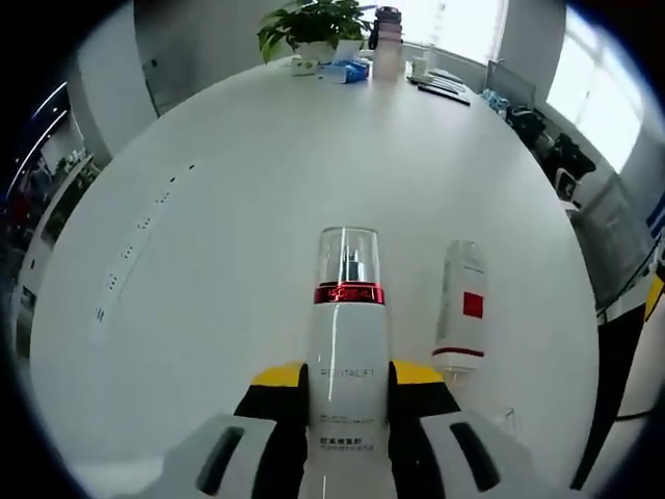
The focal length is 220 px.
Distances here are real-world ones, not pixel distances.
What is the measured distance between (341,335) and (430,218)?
0.465 feet

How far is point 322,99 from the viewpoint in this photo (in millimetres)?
346

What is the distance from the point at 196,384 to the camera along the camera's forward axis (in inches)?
4.42

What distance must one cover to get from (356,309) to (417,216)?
121 mm

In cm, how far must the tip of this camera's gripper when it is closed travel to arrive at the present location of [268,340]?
4.7

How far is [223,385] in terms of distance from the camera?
0.377 ft

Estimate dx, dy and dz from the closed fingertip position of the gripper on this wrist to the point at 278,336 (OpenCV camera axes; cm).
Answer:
(-3.9, -0.3, 1.0)

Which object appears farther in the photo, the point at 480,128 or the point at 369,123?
the point at 480,128

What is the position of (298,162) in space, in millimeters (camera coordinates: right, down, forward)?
(-49, -113, 225)

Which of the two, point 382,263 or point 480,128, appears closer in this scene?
point 382,263

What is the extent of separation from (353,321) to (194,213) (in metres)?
0.20

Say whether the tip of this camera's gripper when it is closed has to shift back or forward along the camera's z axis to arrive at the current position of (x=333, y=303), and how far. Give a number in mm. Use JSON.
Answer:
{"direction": "back", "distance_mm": 18}

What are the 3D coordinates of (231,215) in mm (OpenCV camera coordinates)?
(-105, -46, 185)

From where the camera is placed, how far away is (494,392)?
11.2 centimetres

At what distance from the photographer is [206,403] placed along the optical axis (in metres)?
0.11

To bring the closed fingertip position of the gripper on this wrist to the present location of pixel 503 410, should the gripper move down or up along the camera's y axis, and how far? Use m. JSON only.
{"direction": "down", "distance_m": 0.059}

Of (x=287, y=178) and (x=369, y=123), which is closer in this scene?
(x=287, y=178)

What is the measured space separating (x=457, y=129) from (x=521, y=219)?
219 millimetres

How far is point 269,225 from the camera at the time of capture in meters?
0.18

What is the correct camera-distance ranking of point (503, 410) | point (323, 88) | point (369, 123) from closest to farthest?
point (503, 410)
point (369, 123)
point (323, 88)

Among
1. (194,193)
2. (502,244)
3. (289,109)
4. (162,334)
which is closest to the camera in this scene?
(162,334)

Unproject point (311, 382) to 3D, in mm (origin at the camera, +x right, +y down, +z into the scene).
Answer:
(-14, 54, 91)

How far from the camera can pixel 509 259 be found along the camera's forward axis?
0.552ft

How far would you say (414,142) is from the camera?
10.15 inches

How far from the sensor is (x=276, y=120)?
0.29 meters

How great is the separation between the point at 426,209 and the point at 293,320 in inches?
6.00

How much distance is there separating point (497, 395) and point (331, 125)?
0.37 metres
